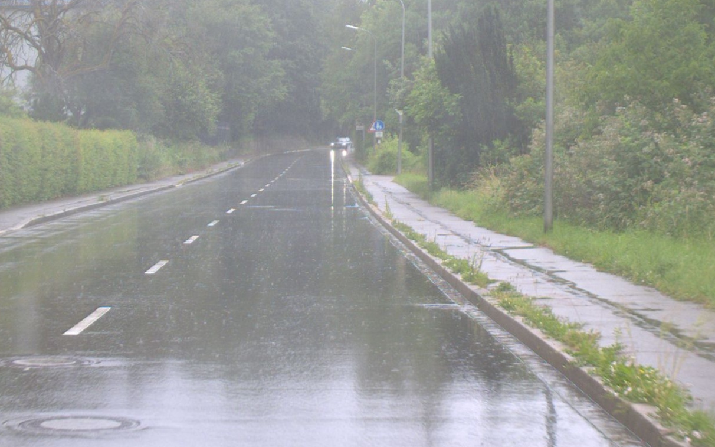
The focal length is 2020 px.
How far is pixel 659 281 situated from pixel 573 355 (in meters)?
7.21

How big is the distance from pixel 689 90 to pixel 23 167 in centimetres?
2274

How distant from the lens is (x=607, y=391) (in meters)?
12.9

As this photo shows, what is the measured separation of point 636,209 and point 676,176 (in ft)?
2.83

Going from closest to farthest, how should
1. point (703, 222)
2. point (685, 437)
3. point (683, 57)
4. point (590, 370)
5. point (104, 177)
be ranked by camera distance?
point (685, 437) < point (590, 370) < point (703, 222) < point (683, 57) < point (104, 177)

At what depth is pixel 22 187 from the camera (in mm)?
50321

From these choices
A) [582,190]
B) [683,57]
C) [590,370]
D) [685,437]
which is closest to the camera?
[685,437]

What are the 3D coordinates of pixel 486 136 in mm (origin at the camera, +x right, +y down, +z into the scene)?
(3746, -2525, 58823)

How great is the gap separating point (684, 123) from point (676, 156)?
69 centimetres

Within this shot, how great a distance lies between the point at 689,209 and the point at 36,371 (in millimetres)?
16035

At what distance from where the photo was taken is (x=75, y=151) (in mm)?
60046

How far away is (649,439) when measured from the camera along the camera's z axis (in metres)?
11.0

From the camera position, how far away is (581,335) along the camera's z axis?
1528 cm

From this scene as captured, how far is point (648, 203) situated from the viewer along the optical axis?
31376 millimetres

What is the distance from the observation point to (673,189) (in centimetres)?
3060

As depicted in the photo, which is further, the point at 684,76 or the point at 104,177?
the point at 104,177

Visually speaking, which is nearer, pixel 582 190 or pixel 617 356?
pixel 617 356

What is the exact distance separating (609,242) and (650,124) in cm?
574

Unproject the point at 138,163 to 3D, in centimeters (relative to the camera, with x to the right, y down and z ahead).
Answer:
(-857, -233, 7885)

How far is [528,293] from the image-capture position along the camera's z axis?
20.2 metres

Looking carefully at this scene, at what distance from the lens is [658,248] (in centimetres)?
2554

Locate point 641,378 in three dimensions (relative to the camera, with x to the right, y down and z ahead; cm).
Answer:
(169, 92, 1213)
